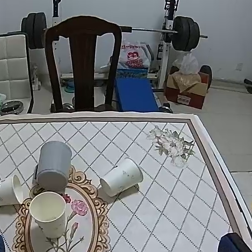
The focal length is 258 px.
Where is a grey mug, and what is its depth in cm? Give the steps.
Pixel: (52, 164)
Opposite edges: (38, 162), (71, 170)
Apparent span = √((71 − 38)² + (170 − 162)²) = 34 px
True span ≈ 8.4 cm
Distance from the camera = focal length × true span / apparent span = 258 × 8.4 / 34 = 63.7 cm
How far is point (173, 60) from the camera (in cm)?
229.6
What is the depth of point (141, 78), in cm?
224.3
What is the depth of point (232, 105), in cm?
251.5
